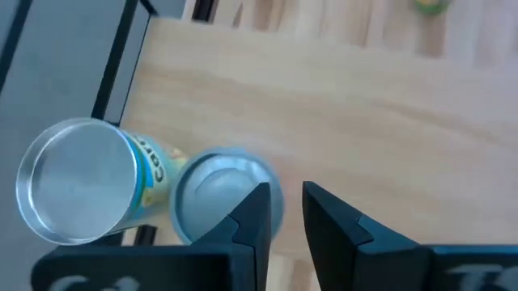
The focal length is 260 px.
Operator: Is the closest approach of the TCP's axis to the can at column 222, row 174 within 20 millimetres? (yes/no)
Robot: no
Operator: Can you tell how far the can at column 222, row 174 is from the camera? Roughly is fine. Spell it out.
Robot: one hundred fifty-one millimetres
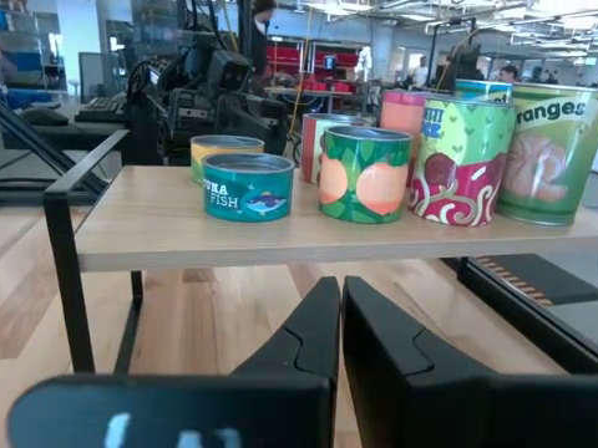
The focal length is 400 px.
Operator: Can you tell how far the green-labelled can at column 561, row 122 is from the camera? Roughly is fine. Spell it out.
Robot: two hundred eighty-six millimetres
